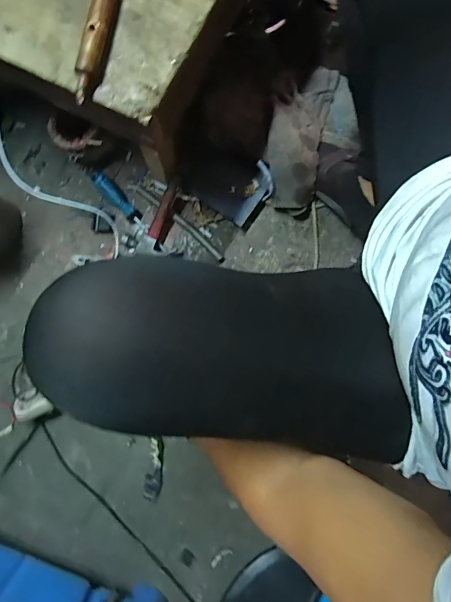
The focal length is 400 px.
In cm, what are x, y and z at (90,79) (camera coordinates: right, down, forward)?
(-14.2, -23.6, 37.5)

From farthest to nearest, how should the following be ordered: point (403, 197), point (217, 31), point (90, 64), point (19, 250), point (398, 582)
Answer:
point (19, 250), point (217, 31), point (403, 197), point (90, 64), point (398, 582)

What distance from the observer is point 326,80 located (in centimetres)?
72.0

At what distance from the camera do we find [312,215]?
2.407 ft

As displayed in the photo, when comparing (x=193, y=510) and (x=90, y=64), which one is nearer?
(x=90, y=64)

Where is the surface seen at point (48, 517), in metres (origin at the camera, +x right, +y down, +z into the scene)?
(-0.293, 0.342, 0.699)

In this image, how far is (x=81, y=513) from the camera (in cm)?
70.3

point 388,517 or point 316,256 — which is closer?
point 388,517

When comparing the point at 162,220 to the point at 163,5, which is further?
the point at 162,220

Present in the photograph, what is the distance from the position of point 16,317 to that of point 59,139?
327 millimetres

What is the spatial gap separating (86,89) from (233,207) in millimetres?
368

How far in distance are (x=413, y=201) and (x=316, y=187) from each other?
30.5 centimetres

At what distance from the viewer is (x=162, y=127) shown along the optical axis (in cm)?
65.4

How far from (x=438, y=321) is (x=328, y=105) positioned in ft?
2.049

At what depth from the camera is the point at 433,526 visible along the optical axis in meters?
0.278

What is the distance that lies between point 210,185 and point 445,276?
1.632 feet

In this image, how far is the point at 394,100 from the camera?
0.514 metres

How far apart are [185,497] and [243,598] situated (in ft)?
0.530

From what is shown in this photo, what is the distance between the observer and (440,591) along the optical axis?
0.724ft

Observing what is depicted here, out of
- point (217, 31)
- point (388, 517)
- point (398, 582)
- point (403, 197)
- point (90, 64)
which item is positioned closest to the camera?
point (398, 582)

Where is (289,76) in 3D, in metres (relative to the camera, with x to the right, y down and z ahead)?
(0.120, -0.425, 0.689)

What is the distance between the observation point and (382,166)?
1.890 ft

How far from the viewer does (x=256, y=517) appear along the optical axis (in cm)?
37.9
